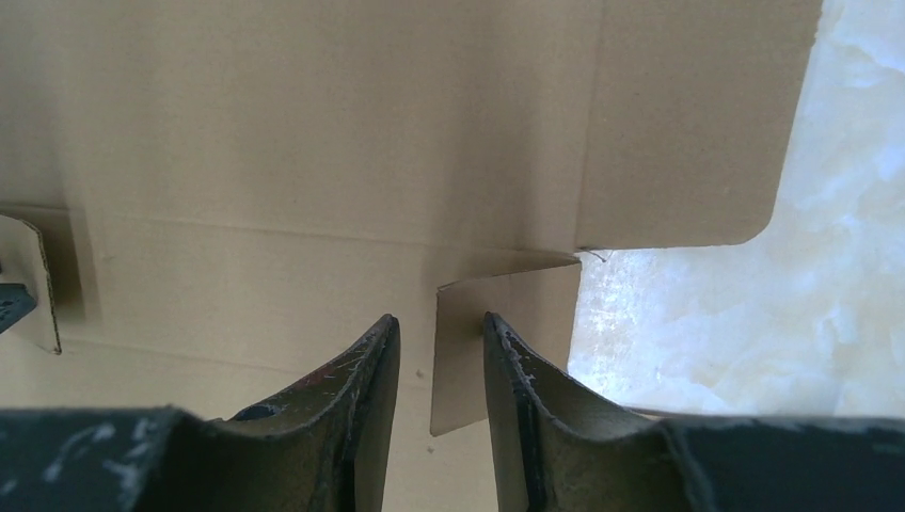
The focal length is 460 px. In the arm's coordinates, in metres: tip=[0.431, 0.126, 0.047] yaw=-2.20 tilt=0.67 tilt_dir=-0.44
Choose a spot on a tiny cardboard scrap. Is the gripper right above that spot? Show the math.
Tiny cardboard scrap: at (24, 260)
Where the gripper would land: (440, 322)
Error right in the picture ≈ -0.180 m
Error up in the picture ≈ 0.009 m
Picture right, in the arm's axes = (cos(yaw), sin(yaw)) = (cos(-2.20), sin(-2.20)) = (-0.589, -0.808)
Picture up, in the arm's axes = (-sin(yaw), cos(yaw)) = (0.808, -0.589)
Move = error right · picture right + error up · picture up = -0.180 · (-0.589, -0.808) + 0.009 · (0.808, -0.589) = (0.113, 0.140) m
Goal = tip + move = (0.431, 0.126) + (0.113, 0.140) = (0.544, 0.266) m
Distance to move = √(0.113² + 0.140²) = 0.180 m
Lined up (within 0.02 m)? 0.180 ≥ 0.02, so no
